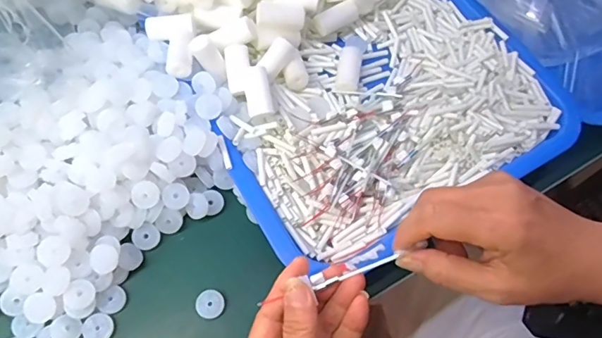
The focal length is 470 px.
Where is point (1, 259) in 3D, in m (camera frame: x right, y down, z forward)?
(-0.219, 0.066, 0.342)

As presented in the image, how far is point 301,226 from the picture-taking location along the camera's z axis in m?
0.37

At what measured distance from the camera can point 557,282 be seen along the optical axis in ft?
0.90

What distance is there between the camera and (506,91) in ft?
1.39

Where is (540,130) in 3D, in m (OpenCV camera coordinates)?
(0.212, -0.034, 0.413)

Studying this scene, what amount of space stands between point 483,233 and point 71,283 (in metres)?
0.28

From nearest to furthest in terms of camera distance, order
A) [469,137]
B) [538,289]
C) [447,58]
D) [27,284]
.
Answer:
[538,289] → [27,284] → [469,137] → [447,58]

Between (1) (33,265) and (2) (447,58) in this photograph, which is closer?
(1) (33,265)

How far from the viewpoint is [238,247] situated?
0.37m

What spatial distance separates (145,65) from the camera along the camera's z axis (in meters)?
0.40

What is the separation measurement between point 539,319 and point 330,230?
161 millimetres

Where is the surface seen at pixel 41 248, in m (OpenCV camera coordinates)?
(-0.184, 0.056, 0.330)

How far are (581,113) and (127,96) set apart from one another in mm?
395

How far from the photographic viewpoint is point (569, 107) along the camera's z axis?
0.42 metres

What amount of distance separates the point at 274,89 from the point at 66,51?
0.18m

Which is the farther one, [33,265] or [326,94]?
[326,94]

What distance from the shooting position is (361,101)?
0.43m

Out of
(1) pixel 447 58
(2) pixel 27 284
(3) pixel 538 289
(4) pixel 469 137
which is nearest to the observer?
(3) pixel 538 289

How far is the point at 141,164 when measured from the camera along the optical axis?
13.95 inches

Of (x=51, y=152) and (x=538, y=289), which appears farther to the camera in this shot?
(x=51, y=152)

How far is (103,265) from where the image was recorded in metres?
0.34

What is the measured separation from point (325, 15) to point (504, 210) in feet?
0.86

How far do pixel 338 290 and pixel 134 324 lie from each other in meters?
0.16
